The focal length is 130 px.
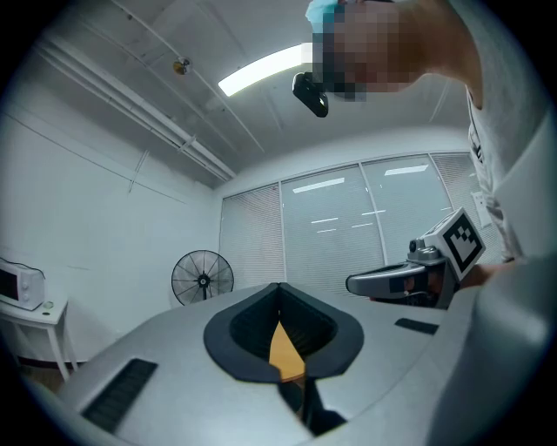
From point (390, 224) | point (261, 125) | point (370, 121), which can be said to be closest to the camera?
point (390, 224)

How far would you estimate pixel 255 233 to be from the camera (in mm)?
1864

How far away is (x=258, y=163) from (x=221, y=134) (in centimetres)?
85.2

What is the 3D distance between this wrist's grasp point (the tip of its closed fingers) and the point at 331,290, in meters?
1.509

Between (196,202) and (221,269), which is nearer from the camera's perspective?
(221,269)

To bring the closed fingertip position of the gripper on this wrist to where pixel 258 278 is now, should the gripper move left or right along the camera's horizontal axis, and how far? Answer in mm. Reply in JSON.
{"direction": "left", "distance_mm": 281}

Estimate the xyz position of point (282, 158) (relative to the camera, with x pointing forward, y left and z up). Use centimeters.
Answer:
(202.2, -5.1, 104.8)

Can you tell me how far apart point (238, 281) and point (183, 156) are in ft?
7.588

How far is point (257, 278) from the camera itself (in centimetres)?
168.3

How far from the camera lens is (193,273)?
1484 mm

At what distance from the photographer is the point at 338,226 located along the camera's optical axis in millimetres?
1466

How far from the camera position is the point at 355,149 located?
1.593 meters

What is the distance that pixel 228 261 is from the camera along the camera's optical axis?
75.99 inches

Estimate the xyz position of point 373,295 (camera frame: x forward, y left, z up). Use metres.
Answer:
(0.129, -0.116, -0.090)

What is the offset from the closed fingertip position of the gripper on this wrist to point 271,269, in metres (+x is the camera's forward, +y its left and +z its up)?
(1.533, 0.114, -0.558)

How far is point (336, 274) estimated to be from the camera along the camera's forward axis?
1.342 metres

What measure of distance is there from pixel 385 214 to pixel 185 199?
2.839 meters

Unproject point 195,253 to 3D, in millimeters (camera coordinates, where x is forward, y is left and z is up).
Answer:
(1534, 1098, -415)

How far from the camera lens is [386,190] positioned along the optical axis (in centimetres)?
133.1

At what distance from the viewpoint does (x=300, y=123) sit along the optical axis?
2.087 m

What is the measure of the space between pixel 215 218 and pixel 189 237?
57.4cm

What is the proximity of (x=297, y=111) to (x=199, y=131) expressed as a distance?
185.7 centimetres

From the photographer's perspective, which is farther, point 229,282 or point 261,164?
point 261,164

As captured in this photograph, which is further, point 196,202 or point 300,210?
point 196,202

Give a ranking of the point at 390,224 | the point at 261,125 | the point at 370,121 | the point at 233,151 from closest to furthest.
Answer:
the point at 390,224 → the point at 370,121 → the point at 261,125 → the point at 233,151

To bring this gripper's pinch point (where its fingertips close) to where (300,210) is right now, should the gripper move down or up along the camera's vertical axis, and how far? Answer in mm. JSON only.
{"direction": "up", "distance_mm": 209}

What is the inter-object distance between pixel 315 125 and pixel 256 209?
1779 millimetres
